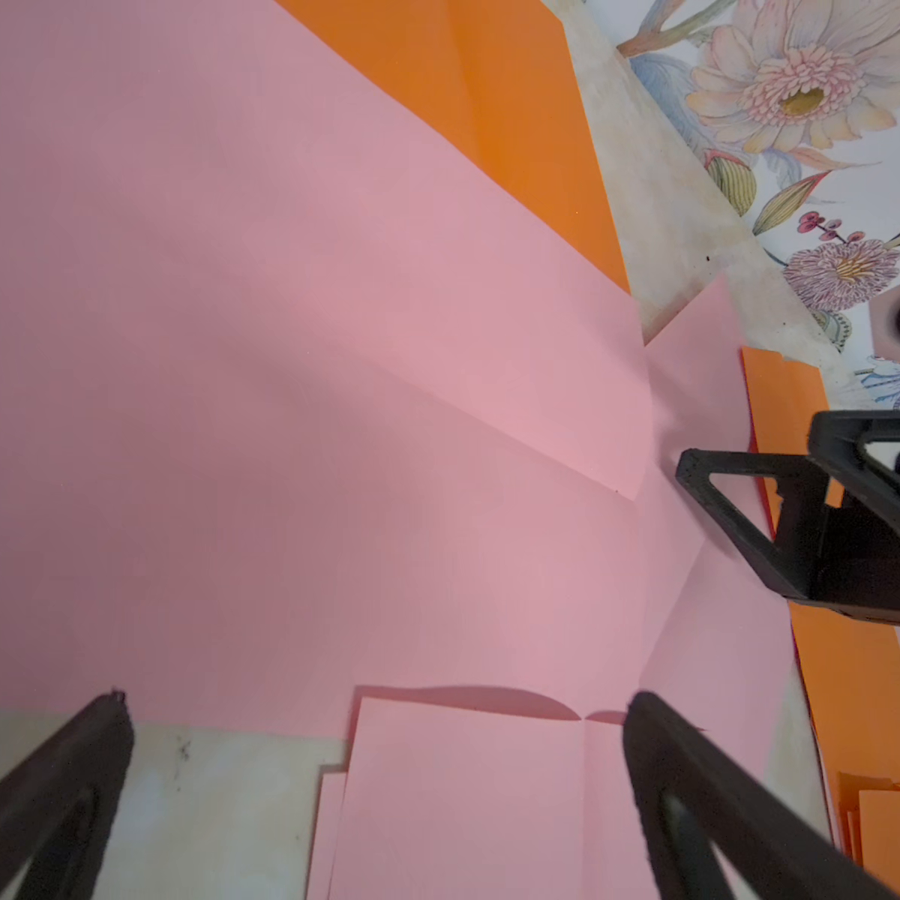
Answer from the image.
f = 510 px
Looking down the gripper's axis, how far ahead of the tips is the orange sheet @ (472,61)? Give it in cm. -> 22.3
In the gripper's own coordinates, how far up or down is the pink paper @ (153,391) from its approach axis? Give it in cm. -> 4.0 up
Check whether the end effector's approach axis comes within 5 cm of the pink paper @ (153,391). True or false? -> false
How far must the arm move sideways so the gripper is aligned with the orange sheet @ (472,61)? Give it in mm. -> 44 right
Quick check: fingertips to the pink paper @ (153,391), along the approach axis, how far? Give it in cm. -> 5.8
